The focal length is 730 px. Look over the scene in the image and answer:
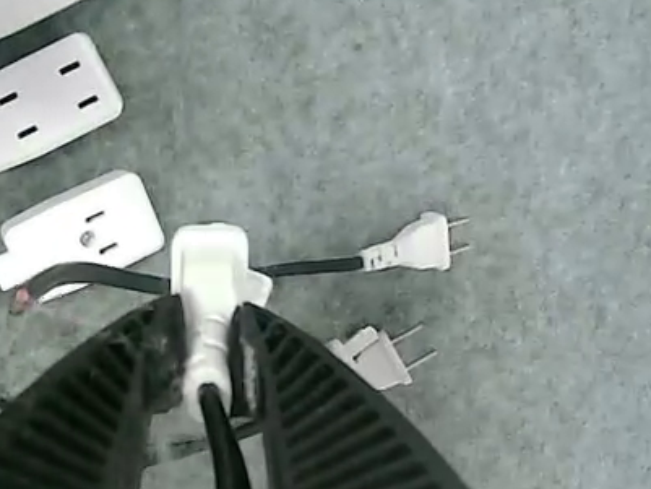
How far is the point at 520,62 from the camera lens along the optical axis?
1.043ft

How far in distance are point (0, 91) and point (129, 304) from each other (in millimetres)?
89

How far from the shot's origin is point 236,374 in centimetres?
12.6

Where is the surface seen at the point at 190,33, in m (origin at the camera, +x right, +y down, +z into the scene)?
(-0.048, -0.076, 0.258)

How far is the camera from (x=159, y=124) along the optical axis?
10.22 inches

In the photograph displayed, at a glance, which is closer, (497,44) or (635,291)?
(497,44)

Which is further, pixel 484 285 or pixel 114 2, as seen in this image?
pixel 484 285

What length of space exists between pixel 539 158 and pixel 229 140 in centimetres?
14.3

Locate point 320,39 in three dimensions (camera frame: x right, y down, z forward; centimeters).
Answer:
(-0.2, -7.9, 27.9)

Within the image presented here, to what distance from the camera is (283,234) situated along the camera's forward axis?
0.288 meters

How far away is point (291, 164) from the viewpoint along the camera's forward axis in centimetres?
28.4

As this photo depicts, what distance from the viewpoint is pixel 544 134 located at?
330 millimetres

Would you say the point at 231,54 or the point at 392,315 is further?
the point at 392,315

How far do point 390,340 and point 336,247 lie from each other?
4.3 cm

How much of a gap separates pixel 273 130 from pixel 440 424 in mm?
153

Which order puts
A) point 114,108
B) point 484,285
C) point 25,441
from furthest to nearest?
point 484,285
point 114,108
point 25,441

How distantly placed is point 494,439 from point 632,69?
7.09 inches

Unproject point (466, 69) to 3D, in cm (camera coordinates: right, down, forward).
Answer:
(5.9, -7.3, 30.8)

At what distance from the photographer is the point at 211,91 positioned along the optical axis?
265 millimetres

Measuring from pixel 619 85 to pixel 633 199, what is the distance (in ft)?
0.178

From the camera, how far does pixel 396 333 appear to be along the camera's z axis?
31.8 cm

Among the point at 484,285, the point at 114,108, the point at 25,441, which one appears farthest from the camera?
the point at 484,285

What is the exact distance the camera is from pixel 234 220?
0.913 feet
